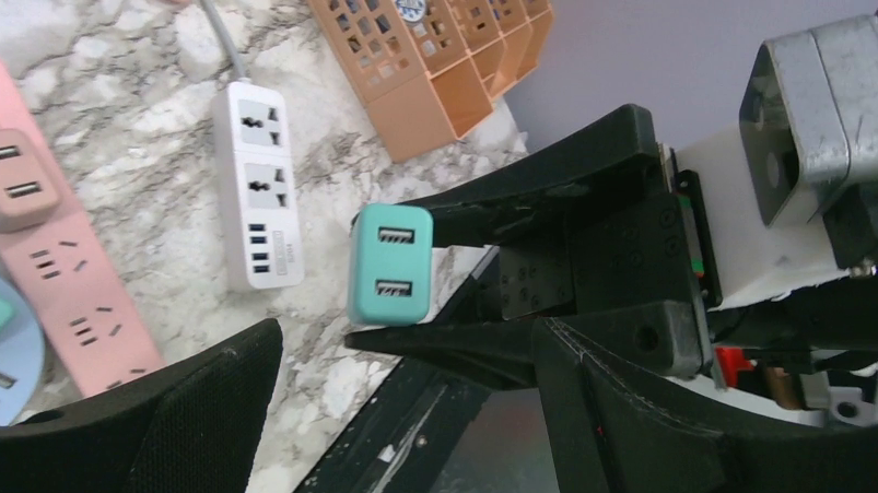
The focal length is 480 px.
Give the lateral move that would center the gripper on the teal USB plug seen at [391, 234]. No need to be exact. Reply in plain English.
From here, 5 mm to the left.
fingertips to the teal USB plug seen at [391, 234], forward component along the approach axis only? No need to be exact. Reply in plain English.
The teal USB plug seen at [391, 234]: 30 mm.
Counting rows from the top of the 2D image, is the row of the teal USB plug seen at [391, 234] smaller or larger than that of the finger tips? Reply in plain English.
The row number is smaller for the teal USB plug seen at [391, 234].
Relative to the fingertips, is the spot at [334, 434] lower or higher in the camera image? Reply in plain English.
In the camera image, the spot at [334, 434] appears lower than the fingertips.
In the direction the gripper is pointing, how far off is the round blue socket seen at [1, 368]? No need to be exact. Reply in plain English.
Estimated 35 mm.
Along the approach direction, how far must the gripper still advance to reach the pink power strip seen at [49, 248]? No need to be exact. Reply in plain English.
97 mm forward.
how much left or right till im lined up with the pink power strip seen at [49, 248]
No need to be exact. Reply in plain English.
About 204 mm to the left.
